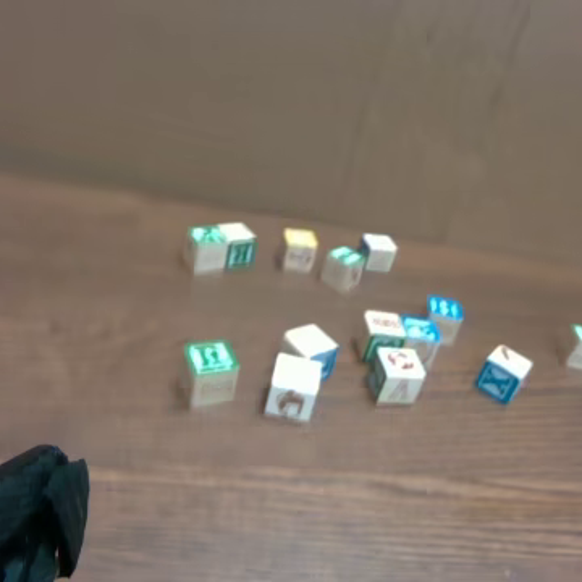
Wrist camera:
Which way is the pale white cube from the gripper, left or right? Left, I think.
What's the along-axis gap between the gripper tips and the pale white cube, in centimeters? The pale white cube: 20.6 cm.
